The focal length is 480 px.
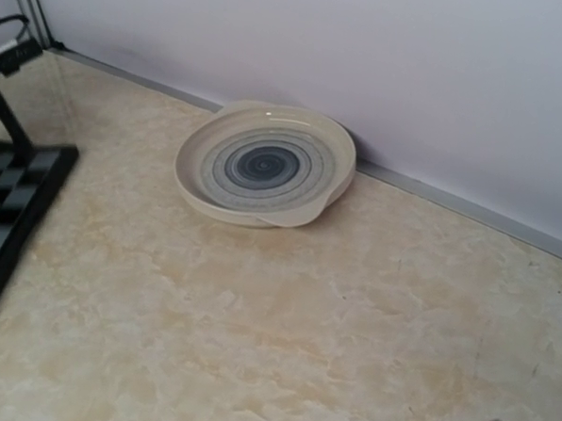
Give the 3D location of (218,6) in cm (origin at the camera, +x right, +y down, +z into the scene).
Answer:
(-7.5, -24.4, 54.6)

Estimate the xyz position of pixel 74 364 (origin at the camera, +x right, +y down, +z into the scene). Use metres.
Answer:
(-0.161, 0.120, 0.347)

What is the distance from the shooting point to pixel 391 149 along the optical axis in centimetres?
50.5

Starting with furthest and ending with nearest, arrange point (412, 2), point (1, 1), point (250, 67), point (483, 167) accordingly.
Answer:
1. point (1, 1)
2. point (250, 67)
3. point (483, 167)
4. point (412, 2)

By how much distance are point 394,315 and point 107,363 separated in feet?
0.736

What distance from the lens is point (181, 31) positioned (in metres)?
0.616

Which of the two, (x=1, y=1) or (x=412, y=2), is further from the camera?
(x=1, y=1)

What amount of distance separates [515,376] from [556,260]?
13.0 cm

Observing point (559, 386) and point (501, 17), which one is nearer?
point (559, 386)

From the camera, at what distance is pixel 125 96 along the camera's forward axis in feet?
2.144

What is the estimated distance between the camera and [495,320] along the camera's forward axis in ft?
1.159

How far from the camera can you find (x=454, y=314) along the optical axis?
361 millimetres

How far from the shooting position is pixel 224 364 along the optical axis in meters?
0.343

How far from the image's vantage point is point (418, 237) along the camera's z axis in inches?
16.67

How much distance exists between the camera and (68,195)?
50.0cm

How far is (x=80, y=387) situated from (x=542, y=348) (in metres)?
0.349

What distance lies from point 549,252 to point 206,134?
376mm

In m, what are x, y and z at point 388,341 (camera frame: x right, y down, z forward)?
(0.080, 0.098, 0.348)

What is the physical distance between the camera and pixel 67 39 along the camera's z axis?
0.842 m

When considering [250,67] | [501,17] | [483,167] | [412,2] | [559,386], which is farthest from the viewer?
[250,67]

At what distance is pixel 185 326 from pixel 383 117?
287mm

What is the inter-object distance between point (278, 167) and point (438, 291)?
20.5cm
